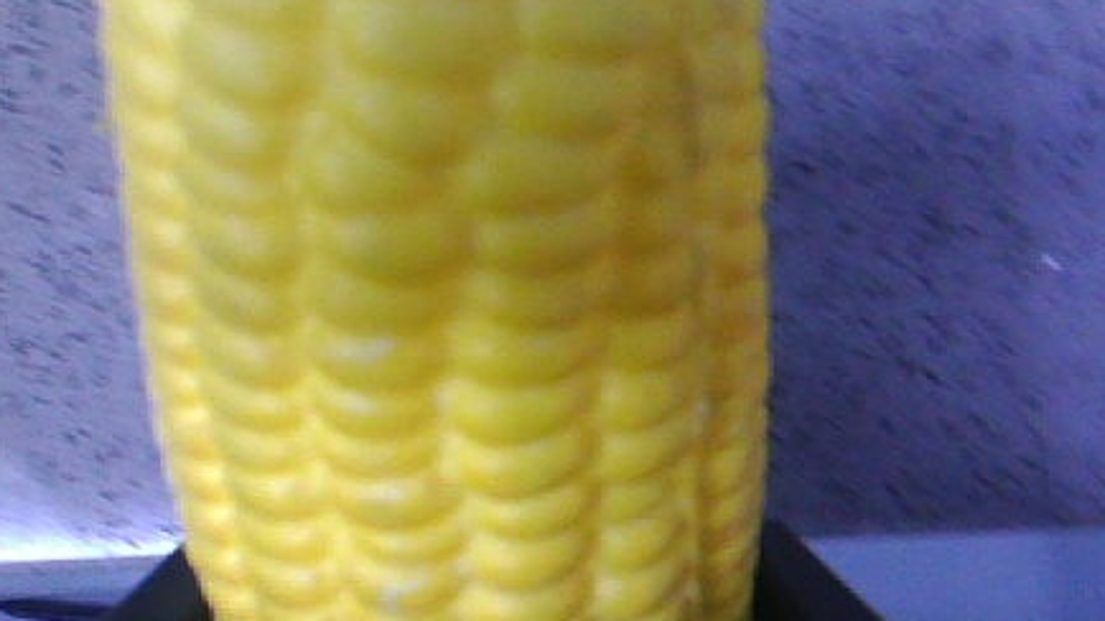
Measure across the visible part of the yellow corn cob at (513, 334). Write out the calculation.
Actual size ≈ 4.2 cm
Edges: (146, 338), (764, 332)
Size in pixels = √((764 − 146)² + (338 − 332)²) = 618 px
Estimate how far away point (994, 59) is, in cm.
25.2
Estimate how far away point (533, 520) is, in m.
0.082
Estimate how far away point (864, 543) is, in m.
0.241
